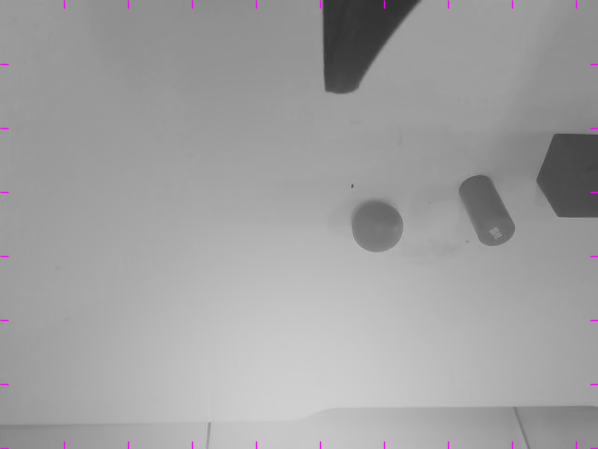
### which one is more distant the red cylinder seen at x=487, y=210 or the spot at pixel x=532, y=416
spot at pixel x=532, y=416

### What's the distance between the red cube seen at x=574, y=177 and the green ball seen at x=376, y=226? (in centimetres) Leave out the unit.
15.3

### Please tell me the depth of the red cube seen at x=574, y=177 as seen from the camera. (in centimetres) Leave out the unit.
42.8

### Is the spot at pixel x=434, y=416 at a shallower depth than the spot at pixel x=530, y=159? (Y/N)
N

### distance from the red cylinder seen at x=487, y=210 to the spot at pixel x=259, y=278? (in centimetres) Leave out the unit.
22.6

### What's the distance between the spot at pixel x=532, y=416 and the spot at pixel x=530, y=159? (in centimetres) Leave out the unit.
42.9

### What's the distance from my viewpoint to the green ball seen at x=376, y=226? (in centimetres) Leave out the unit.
47.5

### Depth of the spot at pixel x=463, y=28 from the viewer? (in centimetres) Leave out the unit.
39.9

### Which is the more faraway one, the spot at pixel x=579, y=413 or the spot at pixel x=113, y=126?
spot at pixel x=579, y=413

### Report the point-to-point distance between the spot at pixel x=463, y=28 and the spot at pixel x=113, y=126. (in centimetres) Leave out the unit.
26.7

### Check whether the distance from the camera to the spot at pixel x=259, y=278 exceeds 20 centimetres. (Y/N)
Y

